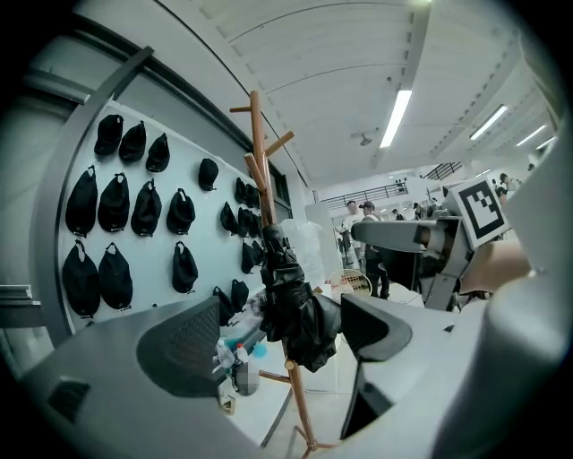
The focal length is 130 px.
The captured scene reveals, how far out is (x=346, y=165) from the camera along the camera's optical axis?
297.3cm

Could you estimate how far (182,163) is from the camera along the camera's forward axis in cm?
69.1

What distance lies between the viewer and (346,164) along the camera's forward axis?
292.7cm

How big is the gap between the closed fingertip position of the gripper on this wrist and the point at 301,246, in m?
0.71

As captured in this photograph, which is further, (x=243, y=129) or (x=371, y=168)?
(x=371, y=168)

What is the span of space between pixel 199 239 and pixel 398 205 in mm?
9405

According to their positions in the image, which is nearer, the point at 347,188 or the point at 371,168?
the point at 371,168

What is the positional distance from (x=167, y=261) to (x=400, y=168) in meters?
4.95

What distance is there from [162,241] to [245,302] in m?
0.74

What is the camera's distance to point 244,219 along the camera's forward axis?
116.0 centimetres

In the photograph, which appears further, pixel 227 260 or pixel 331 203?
pixel 331 203

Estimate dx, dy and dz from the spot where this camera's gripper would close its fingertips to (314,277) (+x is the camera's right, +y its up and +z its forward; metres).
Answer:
(0.192, -0.266, 0.742)

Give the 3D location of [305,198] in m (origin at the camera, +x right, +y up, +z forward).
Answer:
(0.450, 0.648, 2.786)

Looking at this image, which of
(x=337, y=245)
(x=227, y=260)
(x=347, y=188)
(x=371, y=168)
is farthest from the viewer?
(x=347, y=188)

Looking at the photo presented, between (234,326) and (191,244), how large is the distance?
2.269 ft

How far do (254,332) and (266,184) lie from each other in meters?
1.26

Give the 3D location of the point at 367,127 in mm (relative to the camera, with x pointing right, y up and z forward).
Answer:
(1397, 1708, 1738)

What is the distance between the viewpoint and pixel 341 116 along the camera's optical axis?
1.53 metres

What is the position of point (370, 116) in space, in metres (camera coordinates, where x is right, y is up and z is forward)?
(1.317, 1.726, 1.503)

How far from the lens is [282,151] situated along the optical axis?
193.3 cm

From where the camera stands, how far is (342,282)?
2.01 metres

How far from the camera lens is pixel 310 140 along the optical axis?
6.737 feet

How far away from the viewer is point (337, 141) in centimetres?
210.7

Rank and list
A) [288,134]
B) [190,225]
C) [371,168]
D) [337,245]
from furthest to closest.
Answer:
[371,168]
[337,245]
[190,225]
[288,134]

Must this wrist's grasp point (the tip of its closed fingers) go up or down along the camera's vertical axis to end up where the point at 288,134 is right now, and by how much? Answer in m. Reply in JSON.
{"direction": "up", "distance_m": 0.298}

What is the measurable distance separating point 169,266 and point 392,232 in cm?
84.0

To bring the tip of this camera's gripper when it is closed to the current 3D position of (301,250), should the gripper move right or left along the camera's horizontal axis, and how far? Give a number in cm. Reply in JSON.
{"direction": "right", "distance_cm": 9.5}
